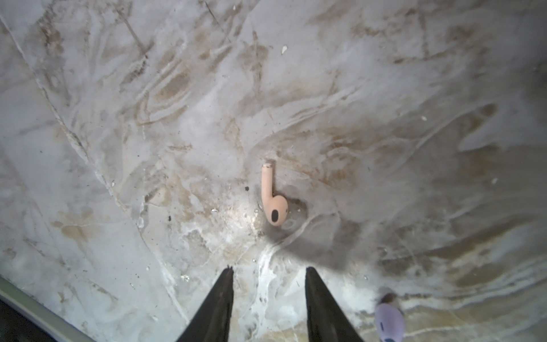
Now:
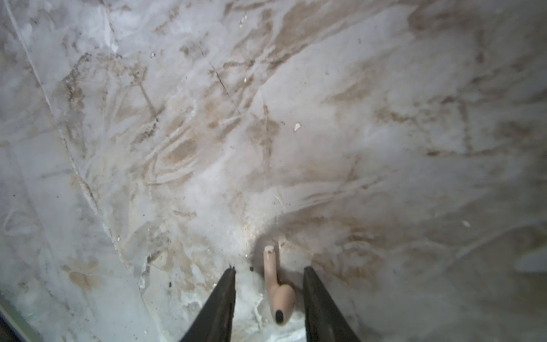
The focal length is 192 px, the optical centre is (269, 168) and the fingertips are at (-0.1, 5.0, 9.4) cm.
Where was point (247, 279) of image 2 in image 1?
[243, 199]
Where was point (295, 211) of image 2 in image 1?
[284, 129]
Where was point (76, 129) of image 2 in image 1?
[57, 76]
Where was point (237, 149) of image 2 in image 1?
[229, 77]
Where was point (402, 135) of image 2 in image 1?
[374, 47]
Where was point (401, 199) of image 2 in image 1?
[373, 105]
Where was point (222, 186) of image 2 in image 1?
[216, 115]
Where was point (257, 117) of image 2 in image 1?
[247, 44]
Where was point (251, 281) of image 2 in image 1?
[247, 199]
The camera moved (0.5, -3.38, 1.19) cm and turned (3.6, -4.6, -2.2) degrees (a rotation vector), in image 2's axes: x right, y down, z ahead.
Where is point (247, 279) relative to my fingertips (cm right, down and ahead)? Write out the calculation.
Match in image 1: (243, 199)
Lens distortion: small
With the camera's turn undone = (243, 199) rotated by (-3.6, 4.6, 2.2) degrees = (257, 210)
Shift in y = 210 - 279 = -69 px
Pixels from centre = 210 - 168 = 42 px
Depth = (focal length * move down - pixels from centre * move ahead) / shift = (192 * (-3.38) - 42 * 1.19) / (-69) = (-648.96 - 49.98) / (-69) = -698.94 / (-69) = 10.1 cm
Right of the camera: about -1.2 cm
Down from the camera: about 5.4 cm
From the fingertips = (right, down, depth) - fingertips = (-1.2, 5.4, 10.1) - (-0.1, 5.0, 9.4) = (-1.1, 0.4, 0.7) cm
Would the fingertips close on that exact spot? yes
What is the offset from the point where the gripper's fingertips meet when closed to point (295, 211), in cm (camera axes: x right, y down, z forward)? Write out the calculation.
Match in image 1: (284, 129)
Lens distortion: small
With the camera's turn undone = (284, 129) rotated by (-3.6, 4.6, 2.2) degrees = (301, 142)
Shift in y = 142 - 211 = -69 px
Pixels from centre = 142 - 168 = -26 px
Depth = (focal length * move down - pixels from centre * move ahead) / shift = (192 * (-3.38) - (-26) * 1.19) / (-69) = (-648.96 - (-30.94)) / (-69) = -618.02 / (-69) = 9.0 cm
Right of the camera = (x - centre x) * depth / focal length = (295 - 269) * 9.0 / 192 = 1.2 cm
Down from the camera = (y - centre y) * depth / focal length = (211 - 168) * 9.0 / 192 = 2.0 cm
From the fingertips = (right, down, depth) - fingertips = (1.2, 2.0, 9.0) - (-0.1, 5.0, 9.4) = (1.3, -3.0, -0.4) cm
Would the fingertips close on that exact spot? no
